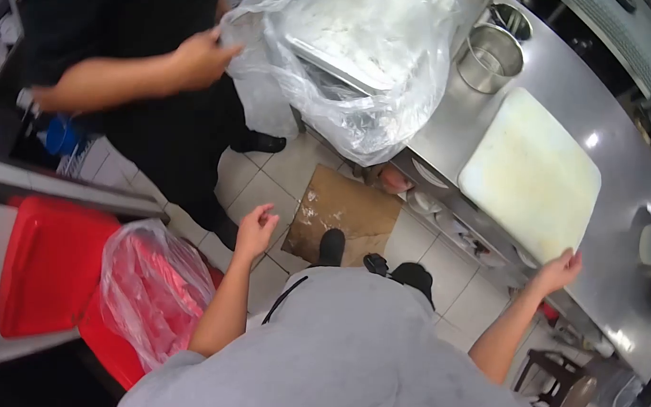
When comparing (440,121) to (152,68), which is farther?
(440,121)

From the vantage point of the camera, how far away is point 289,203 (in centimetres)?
145.3

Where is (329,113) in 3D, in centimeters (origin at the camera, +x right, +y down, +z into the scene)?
(0.7, -18.3, 57.9)

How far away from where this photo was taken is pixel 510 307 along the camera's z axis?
1.444ft

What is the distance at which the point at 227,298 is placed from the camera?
18.07 inches

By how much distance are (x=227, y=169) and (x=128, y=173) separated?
0.72m

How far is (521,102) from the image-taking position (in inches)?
22.56

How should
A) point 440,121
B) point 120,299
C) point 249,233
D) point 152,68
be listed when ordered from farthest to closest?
point 120,299
point 440,121
point 249,233
point 152,68

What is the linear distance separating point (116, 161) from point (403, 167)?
68.69 inches

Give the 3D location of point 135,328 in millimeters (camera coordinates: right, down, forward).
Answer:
(-766, 520, 926)

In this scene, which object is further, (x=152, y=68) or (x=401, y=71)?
(x=401, y=71)

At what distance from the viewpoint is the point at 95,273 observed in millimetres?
821

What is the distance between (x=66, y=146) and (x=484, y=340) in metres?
2.44

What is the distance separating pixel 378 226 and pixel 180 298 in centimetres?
93.6

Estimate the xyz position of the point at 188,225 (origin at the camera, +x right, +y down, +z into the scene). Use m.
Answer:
(-0.879, 0.153, 1.736)

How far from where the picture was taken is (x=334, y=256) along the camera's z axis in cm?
136.8

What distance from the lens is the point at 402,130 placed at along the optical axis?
22.38 inches

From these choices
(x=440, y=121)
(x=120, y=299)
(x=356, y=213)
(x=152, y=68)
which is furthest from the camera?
(x=356, y=213)

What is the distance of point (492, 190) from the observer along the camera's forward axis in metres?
0.56

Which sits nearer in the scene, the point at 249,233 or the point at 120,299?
the point at 249,233

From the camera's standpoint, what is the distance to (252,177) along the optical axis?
1474 millimetres

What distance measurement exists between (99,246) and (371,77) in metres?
1.05

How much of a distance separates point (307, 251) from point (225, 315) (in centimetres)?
97.7
